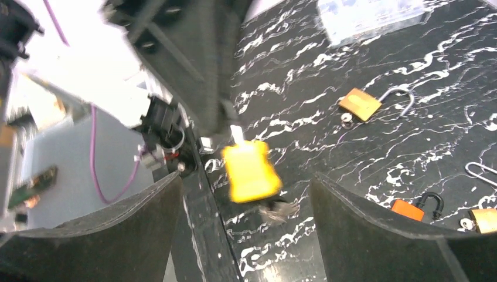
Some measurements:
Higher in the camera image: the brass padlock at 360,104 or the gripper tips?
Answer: the brass padlock at 360,104
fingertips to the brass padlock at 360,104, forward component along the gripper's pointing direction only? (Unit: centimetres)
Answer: 30.1 cm
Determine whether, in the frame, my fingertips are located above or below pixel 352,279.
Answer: above
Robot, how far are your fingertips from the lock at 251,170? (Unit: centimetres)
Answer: 1.3 cm
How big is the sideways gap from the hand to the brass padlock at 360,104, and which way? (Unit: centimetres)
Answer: right: 23.5 cm
